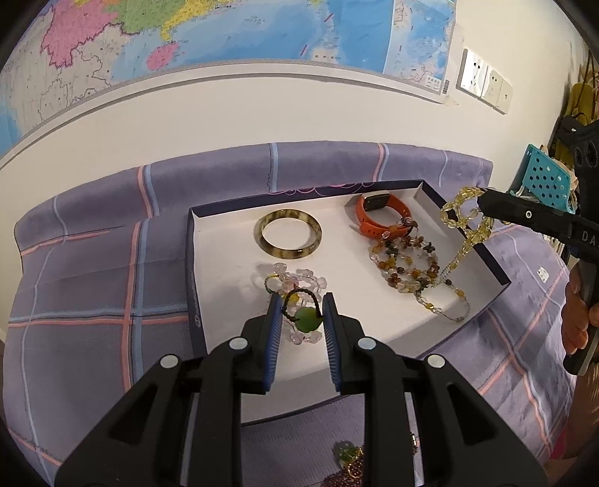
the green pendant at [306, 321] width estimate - 1.3 centimeters
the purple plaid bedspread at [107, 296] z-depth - 15.0 centimeters
